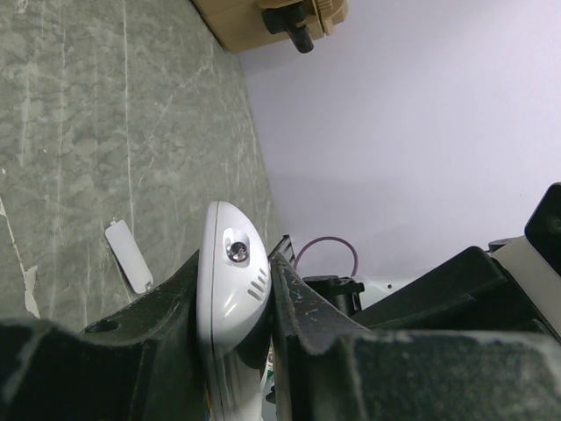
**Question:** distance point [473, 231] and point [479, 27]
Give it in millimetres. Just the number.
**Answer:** 371

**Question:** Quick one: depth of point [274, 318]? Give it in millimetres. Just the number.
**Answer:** 107

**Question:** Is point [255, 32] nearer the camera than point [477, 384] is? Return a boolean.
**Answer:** false

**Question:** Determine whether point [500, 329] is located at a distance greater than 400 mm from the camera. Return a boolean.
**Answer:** false

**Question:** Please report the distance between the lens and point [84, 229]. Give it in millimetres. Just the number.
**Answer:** 266

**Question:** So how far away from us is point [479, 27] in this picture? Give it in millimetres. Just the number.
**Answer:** 684

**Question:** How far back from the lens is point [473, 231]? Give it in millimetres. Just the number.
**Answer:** 758

